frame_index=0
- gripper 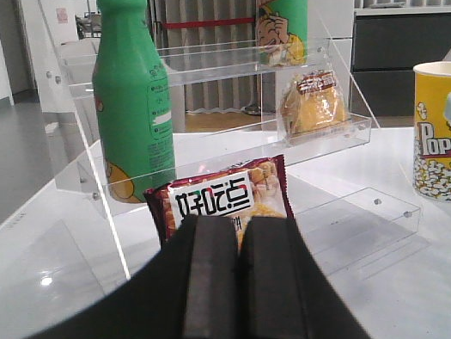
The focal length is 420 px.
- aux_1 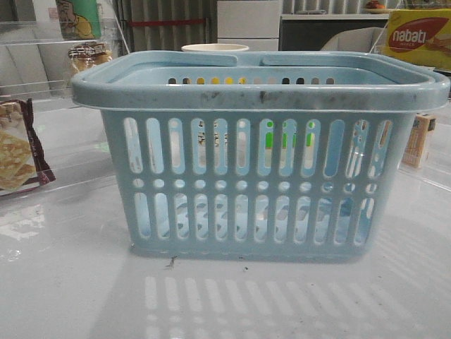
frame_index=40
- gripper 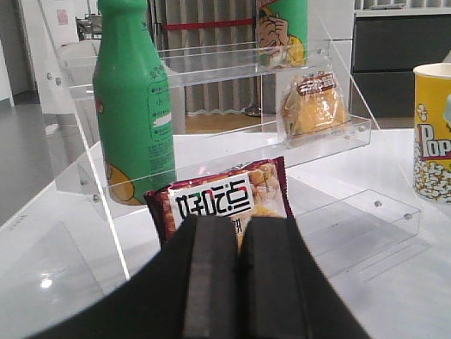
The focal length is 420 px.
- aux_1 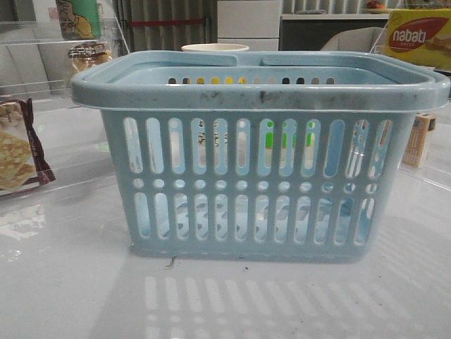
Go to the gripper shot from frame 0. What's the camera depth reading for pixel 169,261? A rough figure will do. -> Approx. 9 centimetres
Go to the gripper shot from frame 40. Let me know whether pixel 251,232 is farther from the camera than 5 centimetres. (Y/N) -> Y
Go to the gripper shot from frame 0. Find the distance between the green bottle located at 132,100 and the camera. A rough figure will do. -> Approx. 36 centimetres
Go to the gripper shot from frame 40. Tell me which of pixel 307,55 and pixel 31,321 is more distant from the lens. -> Pixel 307,55
